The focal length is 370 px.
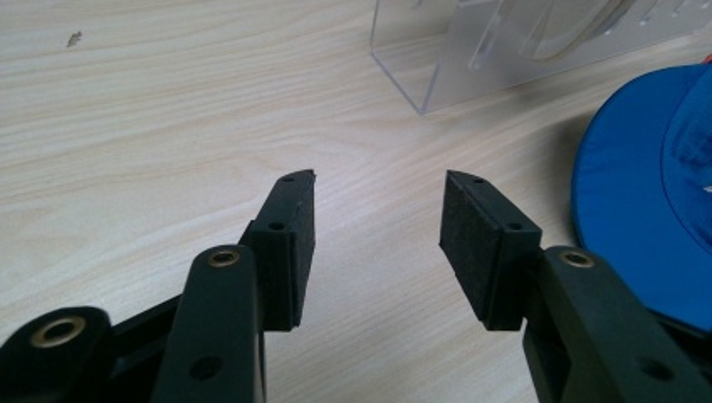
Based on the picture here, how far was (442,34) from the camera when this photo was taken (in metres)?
0.265

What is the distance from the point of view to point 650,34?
0.912 ft

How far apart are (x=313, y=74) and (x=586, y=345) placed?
211mm

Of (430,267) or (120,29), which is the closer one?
(430,267)

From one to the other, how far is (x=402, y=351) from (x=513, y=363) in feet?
0.151

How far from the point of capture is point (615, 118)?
0.641ft

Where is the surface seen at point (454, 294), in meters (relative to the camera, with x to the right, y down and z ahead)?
(0.043, 0.041, 0.161)

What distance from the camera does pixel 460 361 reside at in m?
0.146

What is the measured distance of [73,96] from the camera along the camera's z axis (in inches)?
7.72

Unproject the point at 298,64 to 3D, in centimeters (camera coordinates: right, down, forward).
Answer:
(-3.7, -8.8, 23.2)

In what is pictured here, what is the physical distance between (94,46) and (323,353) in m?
0.226

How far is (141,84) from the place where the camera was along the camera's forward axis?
207 millimetres

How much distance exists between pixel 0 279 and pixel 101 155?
0.066 m

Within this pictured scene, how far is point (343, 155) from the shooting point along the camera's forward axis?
19.7 centimetres

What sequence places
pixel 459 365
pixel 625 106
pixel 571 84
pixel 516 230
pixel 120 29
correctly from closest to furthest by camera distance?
pixel 516 230, pixel 459 365, pixel 625 106, pixel 120 29, pixel 571 84

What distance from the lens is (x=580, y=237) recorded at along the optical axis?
0.179m

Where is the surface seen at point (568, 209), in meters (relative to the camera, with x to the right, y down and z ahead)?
(0.115, 0.004, 0.196)

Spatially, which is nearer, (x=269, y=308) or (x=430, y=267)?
(x=269, y=308)

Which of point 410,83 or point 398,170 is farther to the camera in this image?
point 410,83

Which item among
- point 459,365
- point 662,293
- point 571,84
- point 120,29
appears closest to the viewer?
point 459,365

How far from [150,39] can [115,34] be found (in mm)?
22

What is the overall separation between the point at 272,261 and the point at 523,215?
5.7cm

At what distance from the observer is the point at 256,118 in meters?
0.203
